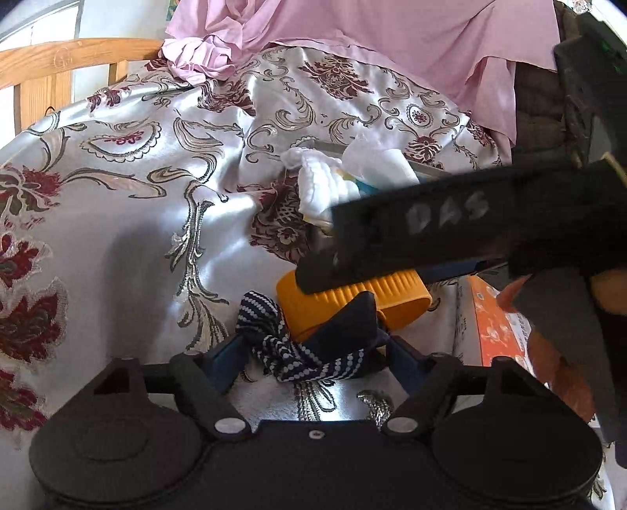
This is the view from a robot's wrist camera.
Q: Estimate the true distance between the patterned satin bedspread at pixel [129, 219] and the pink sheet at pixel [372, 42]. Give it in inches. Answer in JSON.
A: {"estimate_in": 38.1}
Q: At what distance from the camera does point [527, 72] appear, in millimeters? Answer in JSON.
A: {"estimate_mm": 552}
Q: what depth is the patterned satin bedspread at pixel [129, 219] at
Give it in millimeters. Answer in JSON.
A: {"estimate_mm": 127}
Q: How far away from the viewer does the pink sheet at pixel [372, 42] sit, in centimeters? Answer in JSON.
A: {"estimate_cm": 75.9}
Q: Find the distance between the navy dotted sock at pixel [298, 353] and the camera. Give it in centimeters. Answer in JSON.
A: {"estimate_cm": 12.9}
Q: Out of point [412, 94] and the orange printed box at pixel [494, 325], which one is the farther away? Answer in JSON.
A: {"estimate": "point [412, 94]"}
